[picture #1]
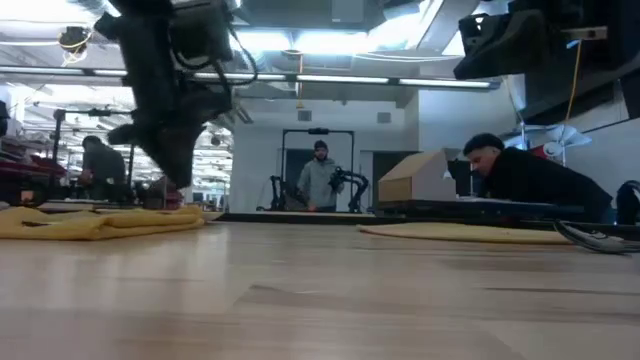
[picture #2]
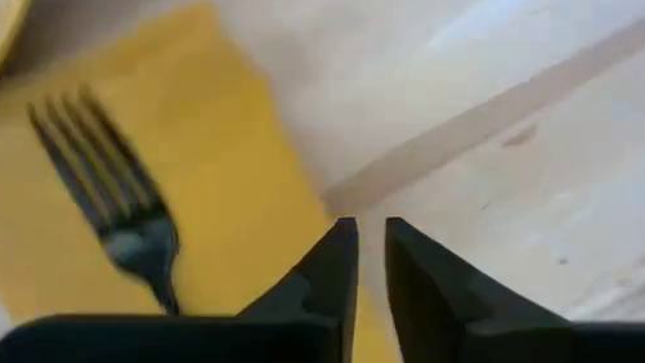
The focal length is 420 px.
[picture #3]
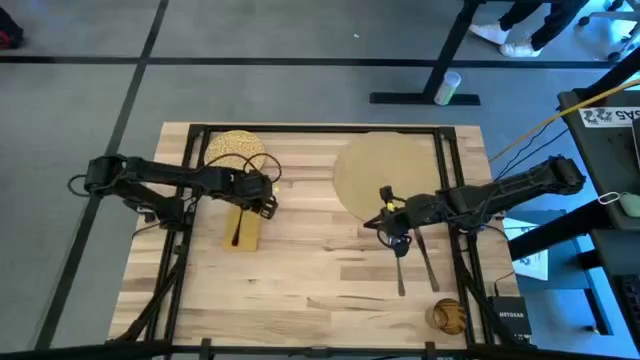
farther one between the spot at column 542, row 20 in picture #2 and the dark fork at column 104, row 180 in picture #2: The spot at column 542, row 20 in picture #2
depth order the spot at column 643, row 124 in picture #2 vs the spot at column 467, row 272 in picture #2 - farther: The spot at column 643, row 124 in picture #2
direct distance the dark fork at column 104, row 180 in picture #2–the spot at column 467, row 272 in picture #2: 5.0 inches
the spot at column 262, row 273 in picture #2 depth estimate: 6.1 inches
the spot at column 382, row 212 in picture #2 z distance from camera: 6.6 inches
